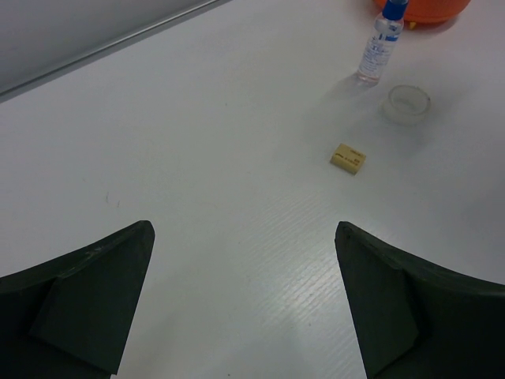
### Hey, how wide's the tan eraser at (348, 158)? [inches] Just the number.
1.3

